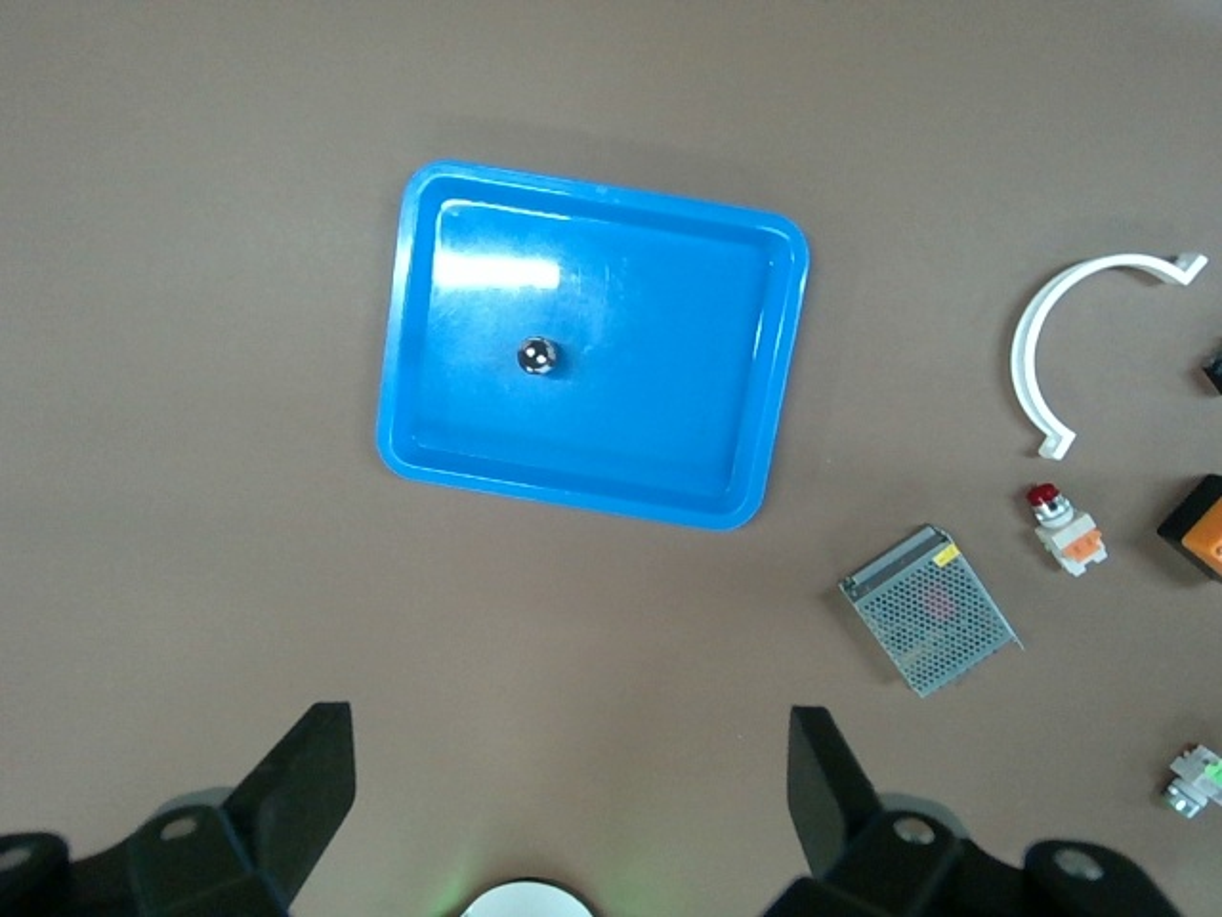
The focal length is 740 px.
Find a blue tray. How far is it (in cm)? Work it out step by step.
Position in the image: (592, 335)
Opposite edges: (390, 312), (786, 378)
Span in the image = √((786 − 390)² + (378 − 312)²) = 401 px
Real span ≈ 33.2 cm
Depth = focal length × real span / span in the image = 740 × 33.2 / 401 = 61.3 cm
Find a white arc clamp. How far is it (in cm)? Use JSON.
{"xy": [1180, 272], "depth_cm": 59.7}
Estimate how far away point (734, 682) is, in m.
0.687
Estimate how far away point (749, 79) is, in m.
0.605
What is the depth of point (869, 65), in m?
0.601
